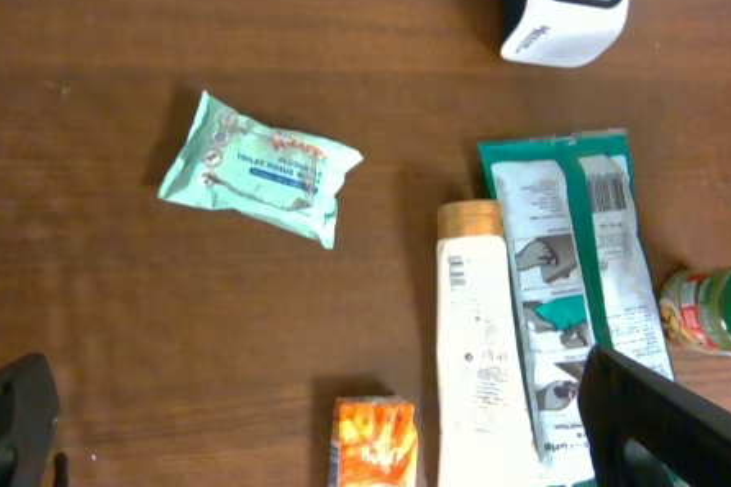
gripper tip distance to the pale green tissue pack @ (256, 169) = 280 millimetres
wrist-cam end effector alignment to the small orange packet @ (376, 435) = right 37 millimetres / down 233 millimetres
the small orange packet @ (376, 435) approach depth from the fingertips = 179 millimetres
